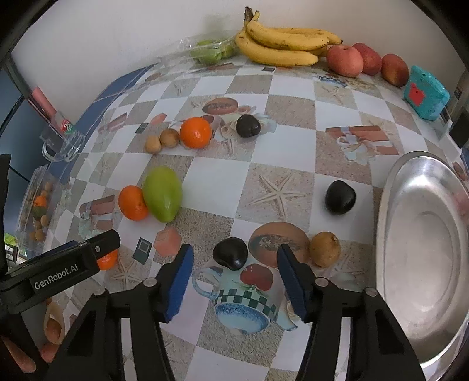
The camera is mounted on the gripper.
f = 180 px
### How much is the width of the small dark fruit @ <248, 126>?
2.7 cm or so.

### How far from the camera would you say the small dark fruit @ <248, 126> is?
I'd estimate 18.3 cm.

